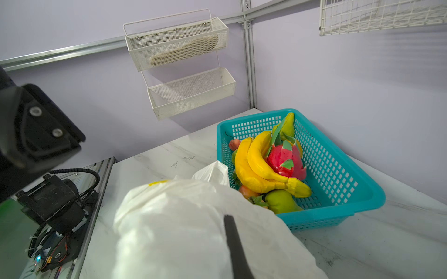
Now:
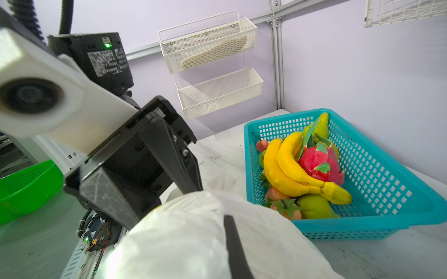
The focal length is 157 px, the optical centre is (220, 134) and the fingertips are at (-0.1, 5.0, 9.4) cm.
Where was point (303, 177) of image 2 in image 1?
[270, 174]
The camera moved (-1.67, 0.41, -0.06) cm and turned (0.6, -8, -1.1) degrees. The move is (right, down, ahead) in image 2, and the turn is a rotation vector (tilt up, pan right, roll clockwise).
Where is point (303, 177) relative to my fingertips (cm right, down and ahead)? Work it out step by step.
In image 1: (270, 174)
Lens distortion: small
Corrected for the turn = (270, 174) rotated by (-0.6, 8, 1.1) degrees = (295, 179)
Shift in x = 295 - 303 = -8 px, too small to triangulate
Depth by eye ≈ 29.7 cm
Right of the camera ≈ 15.8 cm
Down from the camera ≈ 7.6 cm
From the fingertips = (right, down, depth) - fingertips = (15.8, 7.6, 29.7) - (-0.1, 5.0, 9.4) = (15.9, 2.6, 20.3) cm
Between the fingers? no
